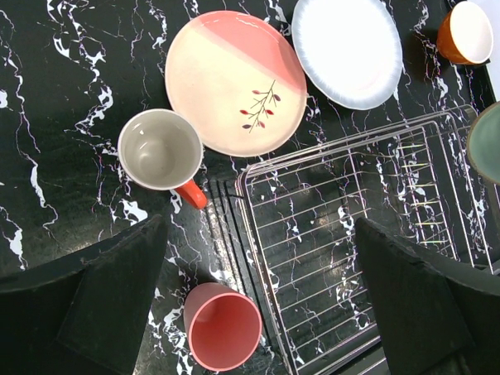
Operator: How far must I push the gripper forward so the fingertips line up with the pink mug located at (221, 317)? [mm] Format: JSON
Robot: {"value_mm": 49}
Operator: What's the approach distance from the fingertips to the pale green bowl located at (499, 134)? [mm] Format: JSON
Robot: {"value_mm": 247}
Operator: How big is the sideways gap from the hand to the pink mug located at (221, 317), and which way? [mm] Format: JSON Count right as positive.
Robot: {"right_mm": -55}
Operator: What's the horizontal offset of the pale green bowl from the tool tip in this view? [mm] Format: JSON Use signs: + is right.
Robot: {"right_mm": 317}
